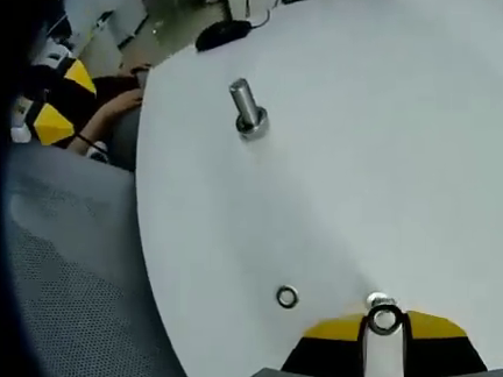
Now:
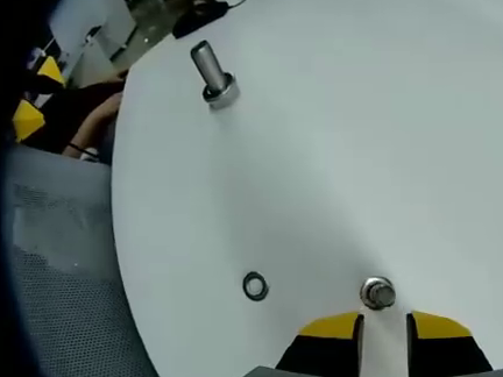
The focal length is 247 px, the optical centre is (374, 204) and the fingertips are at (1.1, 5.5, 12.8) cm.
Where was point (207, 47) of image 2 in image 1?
[246, 86]
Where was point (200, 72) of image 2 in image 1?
[237, 107]
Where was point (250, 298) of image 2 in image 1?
[283, 306]
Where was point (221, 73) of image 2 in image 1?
[256, 109]
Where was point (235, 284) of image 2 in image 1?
[269, 295]
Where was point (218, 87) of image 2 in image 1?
[251, 121]
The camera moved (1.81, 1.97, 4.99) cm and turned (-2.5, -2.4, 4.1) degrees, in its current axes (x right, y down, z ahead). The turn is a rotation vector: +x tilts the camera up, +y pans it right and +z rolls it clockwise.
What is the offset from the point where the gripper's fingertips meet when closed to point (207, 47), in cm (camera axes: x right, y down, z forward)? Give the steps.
In image 1: (246, 86)
Lens distortion: too large to triangulate
Depth: about 13.5 cm
Right of the camera: about -13.6 cm
Down from the camera: about -12.8 cm
Offset = (right, down, depth) - fingertips = (-13.6, -12.8, 13.5) - (1.1, 5.5, 12.8) = (-14.7, -18.3, 0.7) cm
Between the fingers? no
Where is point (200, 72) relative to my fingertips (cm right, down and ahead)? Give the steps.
In image 1: (237, 107)
Lens distortion: too large to triangulate
Depth: about 15.1 cm
Right of the camera: about -15.1 cm
Down from the camera: about -11.4 cm
Offset = (right, down, depth) - fingertips = (-15.1, -11.4, 15.1) - (1.1, 5.5, 12.8) = (-16.2, -16.9, 2.3) cm
Between the fingers? no
